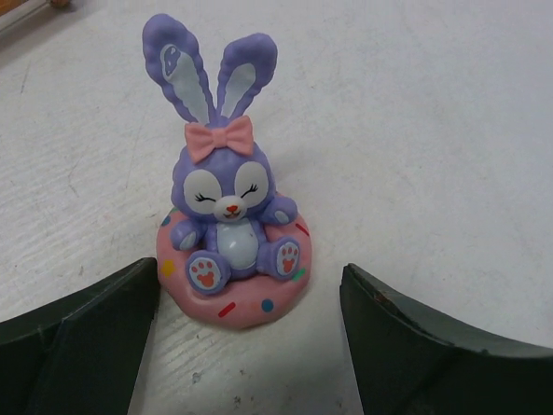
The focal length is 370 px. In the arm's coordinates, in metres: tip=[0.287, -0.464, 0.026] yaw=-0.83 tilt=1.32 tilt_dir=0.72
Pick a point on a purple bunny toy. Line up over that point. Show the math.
Purple bunny toy: pixel (223, 181)
Going straight down, the gripper lands at: (247, 270)
Offset right in the picture: about -0.011 m
Offset up in the picture: about 0.018 m
Picture right, in the arm's axes = (cos(yaw), sin(yaw)) = (cos(-0.83), sin(-0.83)) = (0.675, -0.738)
Picture up, in the arm's axes = (-sin(yaw), cos(yaw)) = (0.738, 0.675)
Move = offset right * picture right + offset up * picture up = -0.011 * (0.675, -0.738) + 0.018 * (0.738, 0.675) = (0.006, 0.020) m
New position = tip + move = (0.287, -0.464) + (0.006, 0.020) = (0.293, -0.444) m
Distance to move = sqrt(0.006^2 + 0.020^2) = 0.021 m
Lined up to begin with (within 0.02 m)? 0.021 >= 0.02, so no
